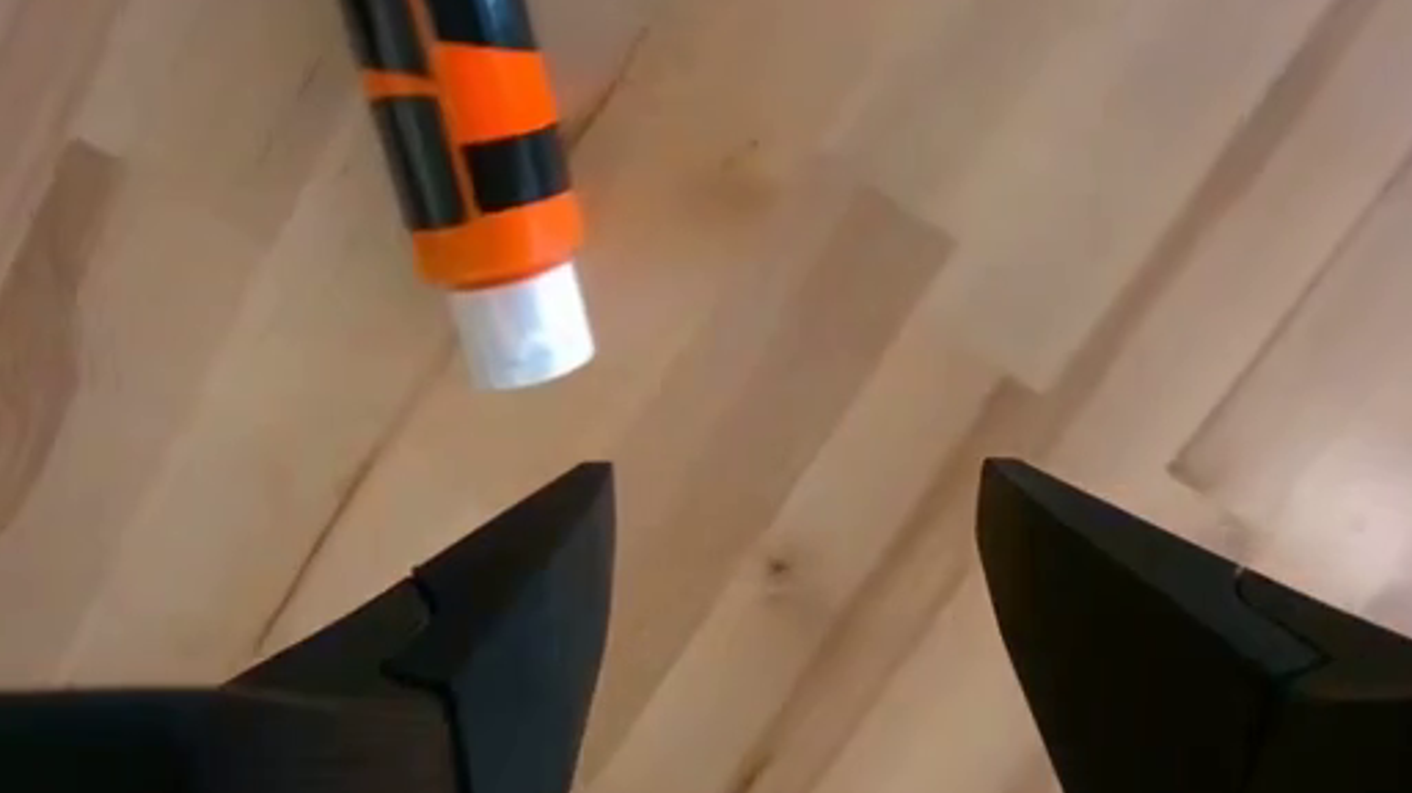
The white cap: how wide? Answer in a sentence.

To grasp the white cap, the gripper must open about 1.1 in.

Find the real distance, not the image one, between the orange paint bottle near (452, 89) and the white cap near (524, 326). Answer in a sentence.

From the orange paint bottle to the white cap it is 1.8 in.

